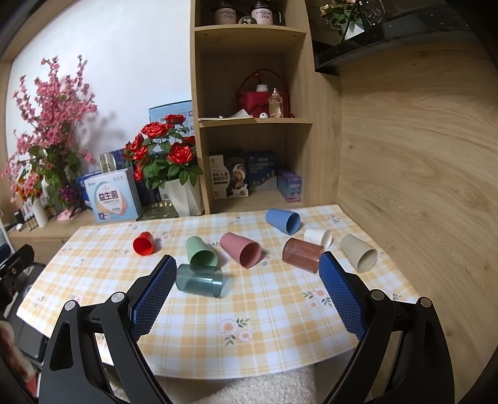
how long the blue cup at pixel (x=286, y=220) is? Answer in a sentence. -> The true length of the blue cup at pixel (x=286, y=220), not its pixel size, is 0.119 m.
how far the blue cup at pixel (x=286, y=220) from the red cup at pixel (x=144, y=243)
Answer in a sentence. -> The direct distance between the blue cup at pixel (x=286, y=220) and the red cup at pixel (x=144, y=243) works out to 0.456 m.
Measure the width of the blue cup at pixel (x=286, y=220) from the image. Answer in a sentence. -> The physical width of the blue cup at pixel (x=286, y=220) comes out to 0.066 m.
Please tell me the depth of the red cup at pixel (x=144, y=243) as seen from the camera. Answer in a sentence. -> The distance between the camera and the red cup at pixel (x=144, y=243) comes out to 0.550 m.
